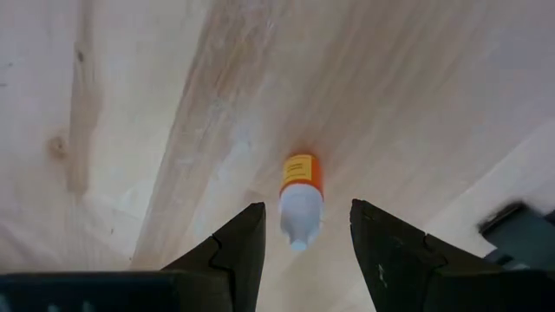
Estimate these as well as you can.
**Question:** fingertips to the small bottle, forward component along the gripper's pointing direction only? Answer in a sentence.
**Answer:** Measured along the approach axis, the fingertips are short of the small bottle by 0.006 m.

